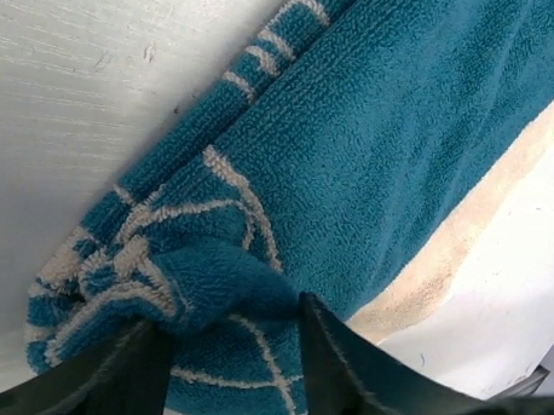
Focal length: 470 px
need distance the surface at (247, 208) to the teal towel at (413, 119)
Roughly is fine.
7 centimetres
depth from camera for the teal towel at (413, 119)
Roughly is fine.
16 centimetres
Given the surface at (462, 234) and the surface at (137, 208), return the one closer to the camera.
the surface at (137, 208)
Measure the surface at (27, 259) to the surface at (211, 249), straight line. Roughly is fine.
5 centimetres
From the camera's point of view, which is nearer: the surface at (247, 208) or the surface at (24, 69)?
the surface at (24, 69)
